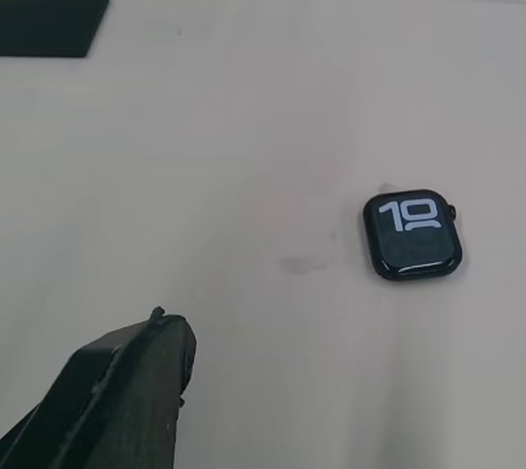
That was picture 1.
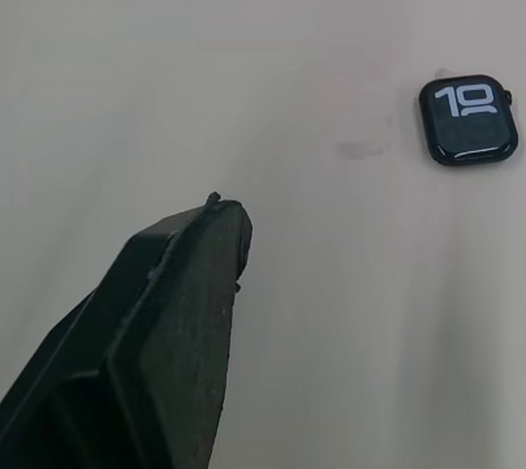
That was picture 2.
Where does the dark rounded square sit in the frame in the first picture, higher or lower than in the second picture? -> lower
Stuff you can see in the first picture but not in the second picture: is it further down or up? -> up
